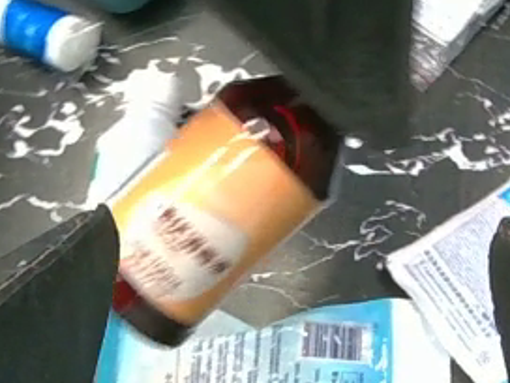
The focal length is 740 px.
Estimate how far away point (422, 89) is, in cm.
37.3
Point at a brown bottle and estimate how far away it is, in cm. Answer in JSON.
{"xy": [244, 171], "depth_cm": 18.5}
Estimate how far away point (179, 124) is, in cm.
38.6
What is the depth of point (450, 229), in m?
0.331
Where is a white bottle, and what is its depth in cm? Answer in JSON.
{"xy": [128, 147], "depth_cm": 34.5}
